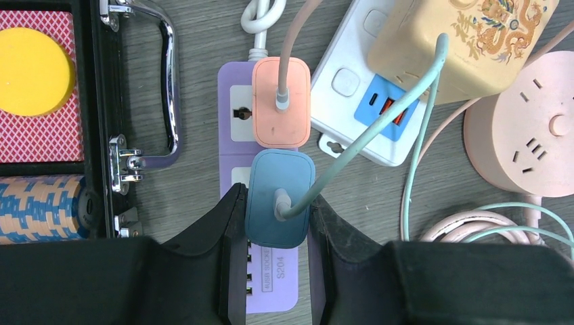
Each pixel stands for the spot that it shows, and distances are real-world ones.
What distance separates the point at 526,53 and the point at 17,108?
26.6 cm

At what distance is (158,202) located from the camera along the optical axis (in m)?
0.206

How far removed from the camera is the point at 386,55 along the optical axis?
155mm

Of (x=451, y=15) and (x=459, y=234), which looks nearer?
(x=451, y=15)

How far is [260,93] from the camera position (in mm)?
135

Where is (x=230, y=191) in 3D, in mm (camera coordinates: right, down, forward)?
(-26, 13, 132)

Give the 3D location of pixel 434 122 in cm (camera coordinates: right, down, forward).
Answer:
(11.2, -3.1, 22.1)

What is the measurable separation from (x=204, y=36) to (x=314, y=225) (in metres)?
0.161

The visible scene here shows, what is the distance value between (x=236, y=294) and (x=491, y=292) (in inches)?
3.04

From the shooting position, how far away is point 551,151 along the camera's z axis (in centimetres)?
20.1

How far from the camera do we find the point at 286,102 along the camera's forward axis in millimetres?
130

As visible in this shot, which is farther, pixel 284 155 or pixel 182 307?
pixel 284 155

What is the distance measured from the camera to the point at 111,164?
0.545 feet

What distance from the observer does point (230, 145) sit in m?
0.183

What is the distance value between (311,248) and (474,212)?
16.1 cm

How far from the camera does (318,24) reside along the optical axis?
0.207 metres

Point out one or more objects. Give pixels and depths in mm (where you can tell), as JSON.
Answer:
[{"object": "teal cable", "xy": [387, 120]}, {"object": "peach plug", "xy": [281, 101], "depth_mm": 129}, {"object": "purple power strip", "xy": [233, 88], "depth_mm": 183}, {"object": "blue plug", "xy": [279, 193], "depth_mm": 122}]
